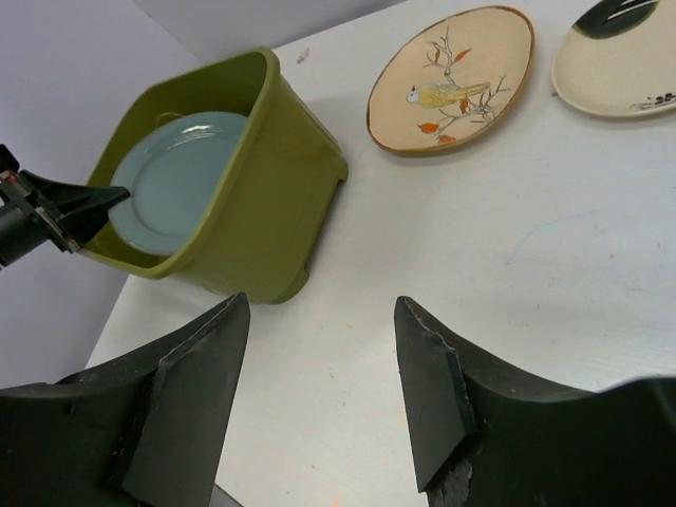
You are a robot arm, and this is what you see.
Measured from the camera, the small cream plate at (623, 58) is 369 millimeters away.
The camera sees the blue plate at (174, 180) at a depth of 510 millimeters.
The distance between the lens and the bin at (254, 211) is 419 millimeters.
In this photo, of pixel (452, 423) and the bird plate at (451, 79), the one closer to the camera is pixel (452, 423).
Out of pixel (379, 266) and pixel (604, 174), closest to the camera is pixel (604, 174).
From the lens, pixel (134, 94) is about 811 millimeters away.
